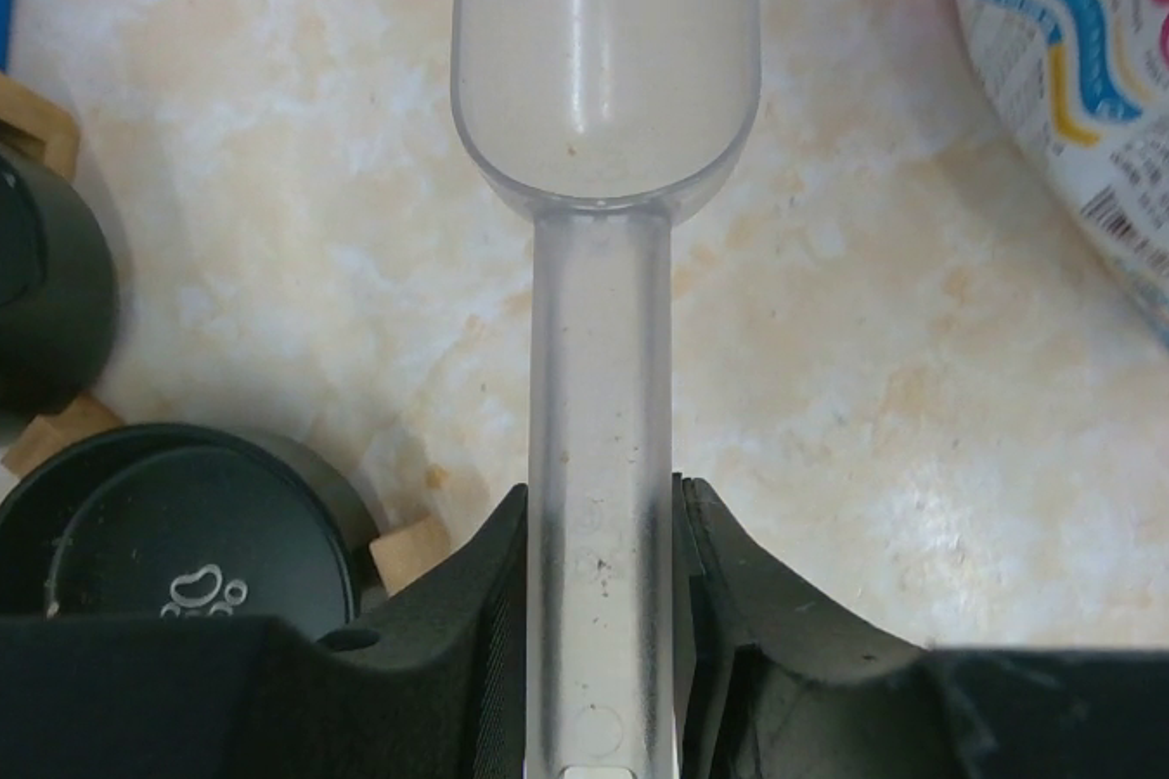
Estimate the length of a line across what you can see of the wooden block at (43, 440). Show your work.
Actual span: about 4.1 cm
Endpoints: (3, 462), (105, 407)
Apparent span = sqrt((105 - 3)^2 + (462 - 407)^2) = 116 px
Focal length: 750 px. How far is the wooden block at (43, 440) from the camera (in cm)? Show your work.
Depth = focal length * actual span / apparent span = 750 * 4.1 / 116 = 26.5 cm
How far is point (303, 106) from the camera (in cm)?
29.8
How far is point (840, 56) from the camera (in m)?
0.30
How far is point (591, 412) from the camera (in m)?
0.13
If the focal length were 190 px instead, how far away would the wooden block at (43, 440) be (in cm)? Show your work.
Depth = focal length * actual span / apparent span = 190 * 4.1 / 116 = 6.7 cm
